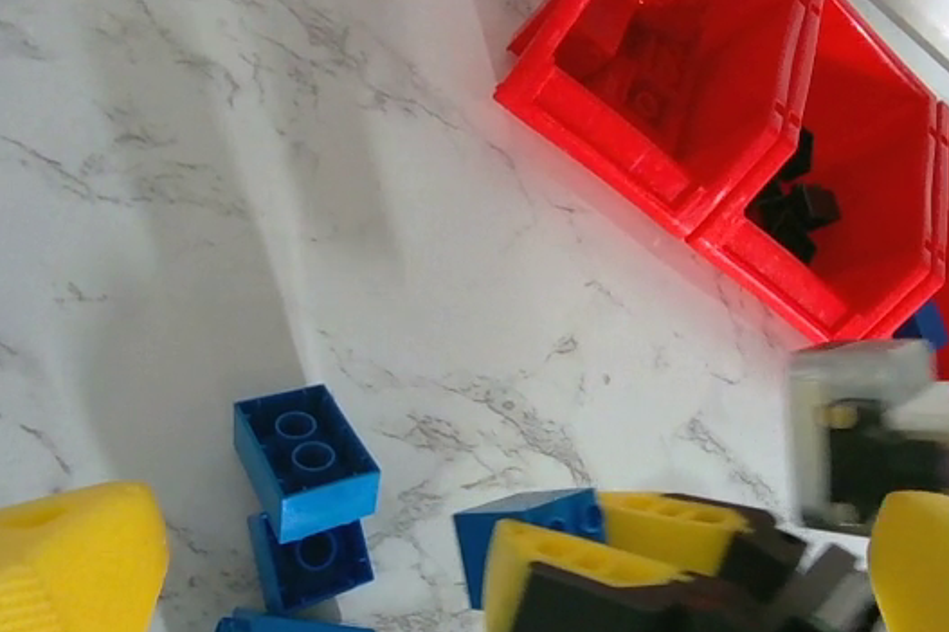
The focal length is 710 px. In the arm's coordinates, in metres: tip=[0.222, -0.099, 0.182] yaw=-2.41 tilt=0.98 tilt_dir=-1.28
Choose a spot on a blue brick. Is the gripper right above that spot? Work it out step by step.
Blue brick: at (305, 571)
Where the gripper would land: (233, 531)
Offset right in the image ≈ 0.019 m
Offset up in the image ≈ -0.012 m
Image right, in the arm's axes = (cos(yaw), sin(yaw)) = (cos(-2.41), sin(-2.41)) = (-0.744, -0.668)
Image up, in the arm's axes = (-sin(yaw), cos(yaw)) = (0.668, -0.744)
Move = offset right × image right + offset up × image up = 0.019 × (-0.744, -0.668) + (-0.012) × (0.668, -0.744) = (-0.022, -0.004) m
Goal = tip + move = (0.222, -0.099) + (-0.022, -0.004) = (0.200, -0.103) m
Length of the move = √((-0.022)² + (-0.004)²) = 0.022 m
Lined up (within 0.02 m)? 0.022 ≥ 0.02, so no
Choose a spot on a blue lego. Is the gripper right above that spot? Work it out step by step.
Blue lego: at (314, 472)
Where the gripper would land: (233, 531)
Offset right in the image ≈ 0.013 m
Offset up in the image ≈ 0.018 m
Image right, in the arm's axes = (cos(yaw), sin(yaw)) = (cos(-2.41), sin(-2.41)) = (-0.744, -0.668)
Image up, in the arm's axes = (-sin(yaw), cos(yaw)) = (0.668, -0.744)
Move = offset right × image right + offset up × image up = 0.013 × (-0.744, -0.668) + 0.018 × (0.668, -0.744) = (0.002, -0.022) m
Goal = tip + move = (0.222, -0.099) + (0.002, -0.022) = (0.224, -0.121) m
Length of the move = √(0.002² + (-0.022)²) = 0.022 m
Lined up (within 0.02 m)? 0.022 ≥ 0.02, so no
